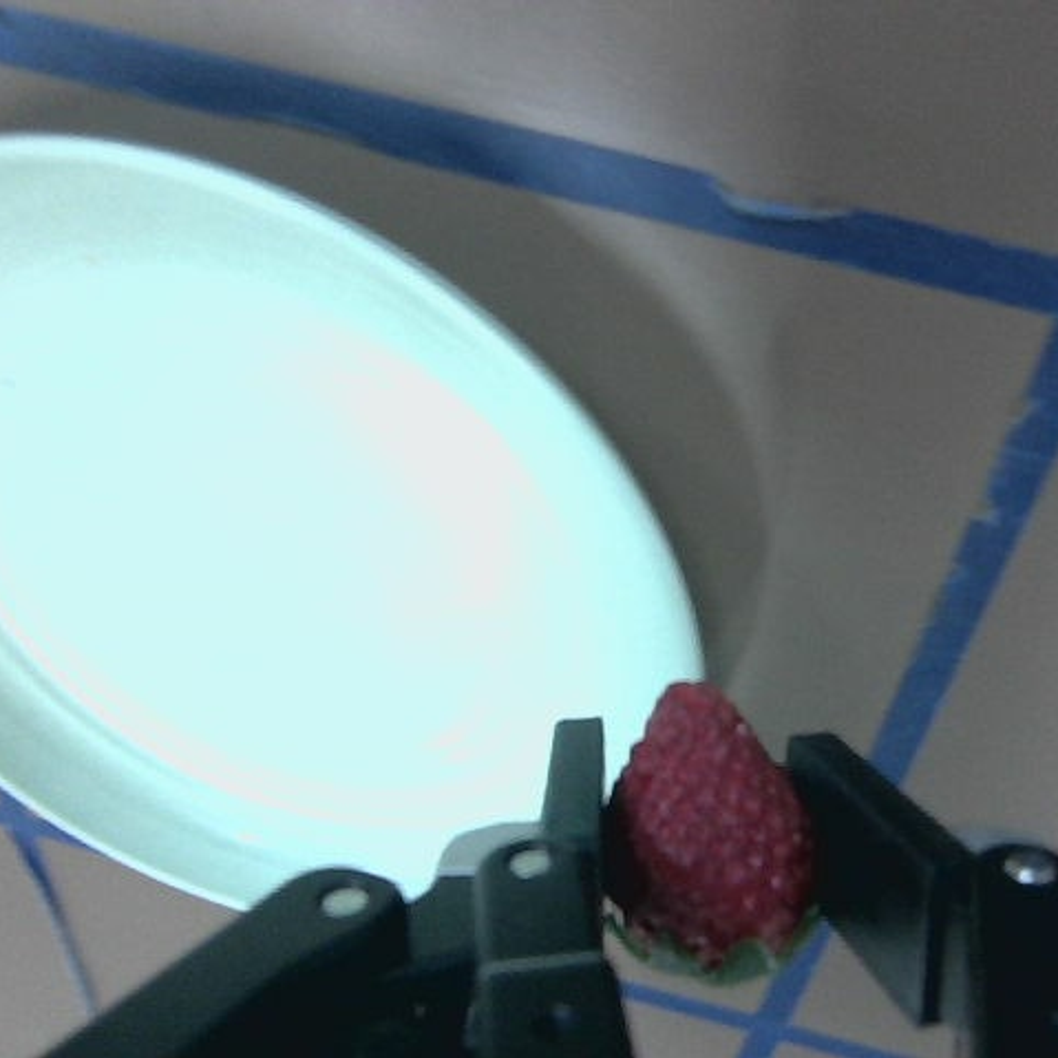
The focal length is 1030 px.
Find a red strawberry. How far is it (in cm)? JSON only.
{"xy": [705, 829], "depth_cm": 13.1}
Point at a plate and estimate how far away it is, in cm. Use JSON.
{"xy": [197, 531], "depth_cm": 22.2}
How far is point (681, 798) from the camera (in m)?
0.135
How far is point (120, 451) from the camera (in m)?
0.213
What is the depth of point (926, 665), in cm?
21.2
